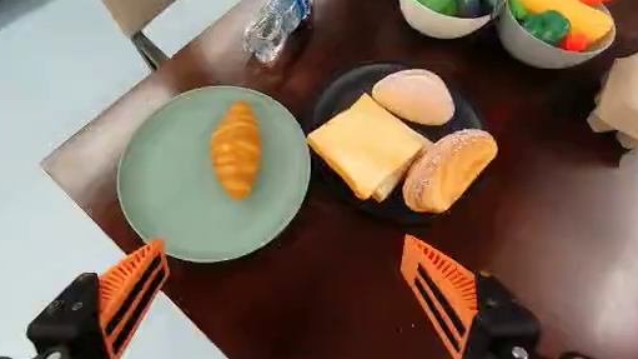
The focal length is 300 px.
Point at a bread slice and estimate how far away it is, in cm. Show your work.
Position in the image: (365, 141)
Endpoints: (338, 115), (400, 178)
Span in the image = √((400 − 338)² + (178 − 115)²) = 88 px
Physical span ≈ 11.6 cm
Depth = focal length × physical span / span in the image = 300 × 11.6 / 88 = 39.5 cm
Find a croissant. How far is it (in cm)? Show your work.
Position in the image: (235, 138)
Endpoints: (211, 150), (260, 150)
Span in the image = 260 − 211 = 49 px
Physical span ≈ 6.3 cm
Depth = focal length × physical span / span in the image = 300 × 6.3 / 49 = 38.6 cm
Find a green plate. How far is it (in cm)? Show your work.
Position in the image: (174, 200)
Endpoints: (151, 238), (283, 106)
Span in the image = √((283 − 151)² + (238 − 106)²) = 187 px
Physical span ≈ 25.2 cm
Depth = focal length × physical span / span in the image = 300 × 25.2 / 187 = 40.4 cm
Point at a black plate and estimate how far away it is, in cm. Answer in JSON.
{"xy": [345, 88], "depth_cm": 45.7}
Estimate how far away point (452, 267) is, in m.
0.145
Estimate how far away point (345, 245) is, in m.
0.376
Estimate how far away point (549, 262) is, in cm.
36.6
